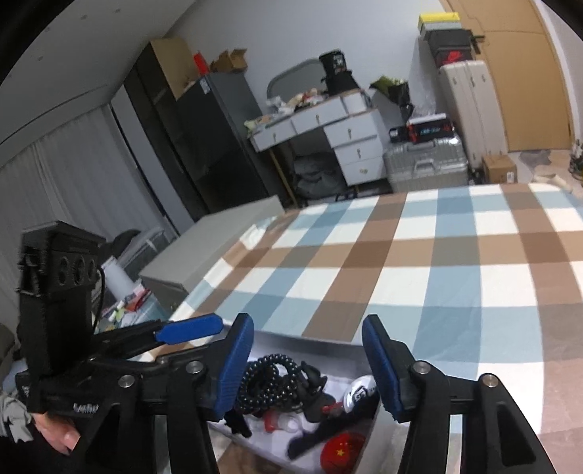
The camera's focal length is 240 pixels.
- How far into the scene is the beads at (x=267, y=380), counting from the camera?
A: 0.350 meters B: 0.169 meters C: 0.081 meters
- B
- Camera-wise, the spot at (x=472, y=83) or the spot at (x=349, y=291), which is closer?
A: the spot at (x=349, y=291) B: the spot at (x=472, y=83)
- A
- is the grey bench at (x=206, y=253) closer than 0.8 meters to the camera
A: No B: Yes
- B
